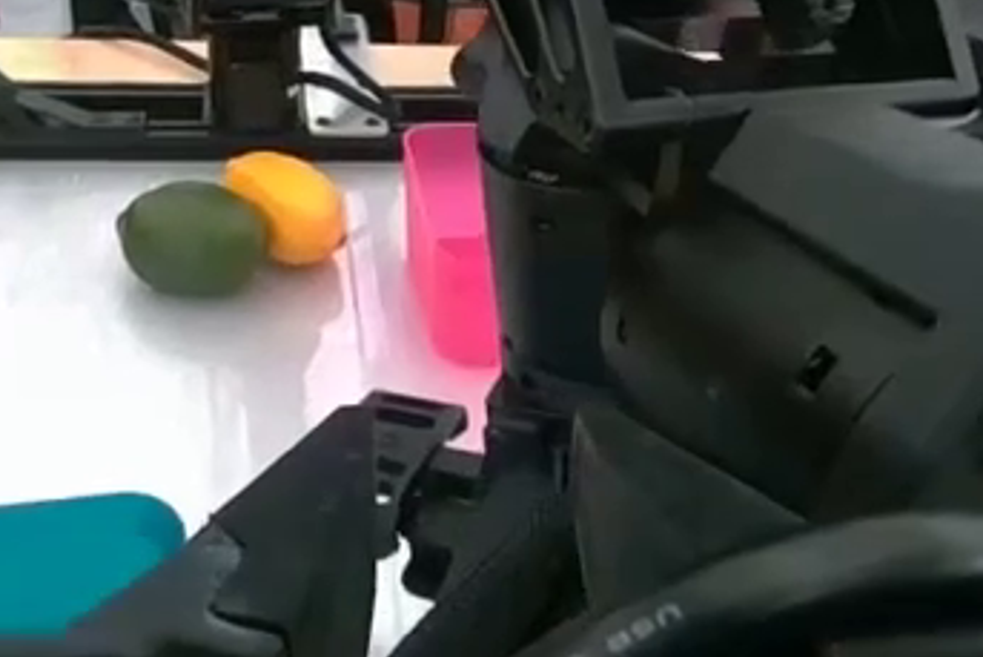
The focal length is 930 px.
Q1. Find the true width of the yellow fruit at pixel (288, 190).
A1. 3.8 centimeters.

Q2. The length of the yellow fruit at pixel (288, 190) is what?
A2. 6.4 centimeters.

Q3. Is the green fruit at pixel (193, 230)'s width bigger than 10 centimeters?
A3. Nope.

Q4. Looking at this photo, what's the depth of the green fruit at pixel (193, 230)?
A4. 44.7 centimeters.

